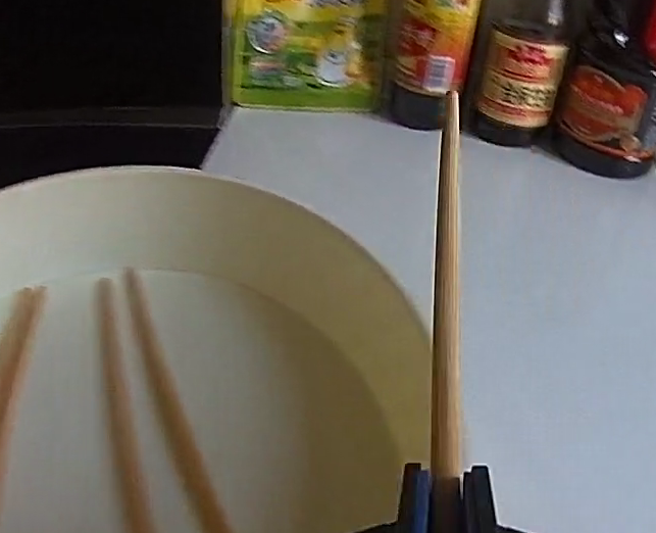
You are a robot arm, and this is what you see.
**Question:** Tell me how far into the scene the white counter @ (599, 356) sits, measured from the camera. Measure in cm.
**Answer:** around 32.7 cm

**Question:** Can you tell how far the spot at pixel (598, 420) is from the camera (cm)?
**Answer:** around 29.3 cm

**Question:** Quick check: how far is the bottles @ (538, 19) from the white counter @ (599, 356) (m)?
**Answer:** around 0.279 m

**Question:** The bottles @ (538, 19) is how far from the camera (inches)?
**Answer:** around 17.7 in

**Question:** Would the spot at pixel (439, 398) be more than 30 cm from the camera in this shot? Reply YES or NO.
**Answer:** NO

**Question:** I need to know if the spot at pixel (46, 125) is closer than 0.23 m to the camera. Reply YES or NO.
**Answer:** NO

